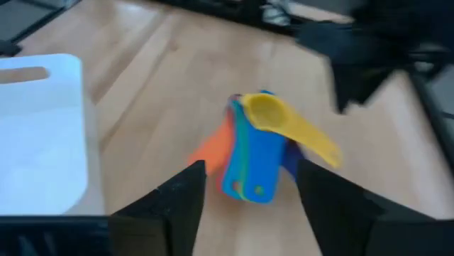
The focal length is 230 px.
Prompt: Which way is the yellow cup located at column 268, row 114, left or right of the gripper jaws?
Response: right

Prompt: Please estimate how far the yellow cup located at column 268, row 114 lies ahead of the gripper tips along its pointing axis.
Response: ~6.4 inches

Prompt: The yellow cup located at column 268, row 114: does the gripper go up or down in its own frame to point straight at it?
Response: down

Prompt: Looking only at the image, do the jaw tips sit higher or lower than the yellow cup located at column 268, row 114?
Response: lower

